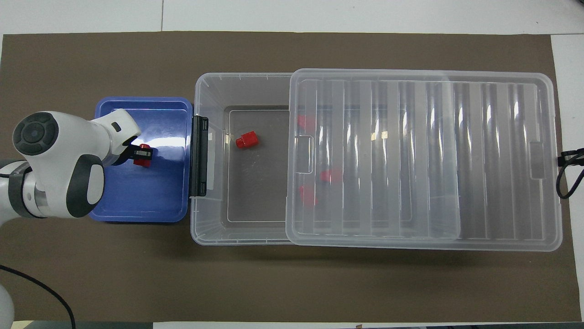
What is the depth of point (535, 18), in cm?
91.1
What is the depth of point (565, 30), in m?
0.90
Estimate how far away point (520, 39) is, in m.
0.89
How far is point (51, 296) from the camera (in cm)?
80.9
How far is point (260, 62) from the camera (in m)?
0.89
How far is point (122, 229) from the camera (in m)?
0.84
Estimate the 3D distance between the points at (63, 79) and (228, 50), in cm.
47.5
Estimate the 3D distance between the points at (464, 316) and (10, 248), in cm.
121.5
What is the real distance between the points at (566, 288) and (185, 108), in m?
1.11
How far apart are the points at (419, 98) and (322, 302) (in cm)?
55.9
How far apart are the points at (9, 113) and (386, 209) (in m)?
1.05
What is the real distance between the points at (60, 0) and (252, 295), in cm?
101.4
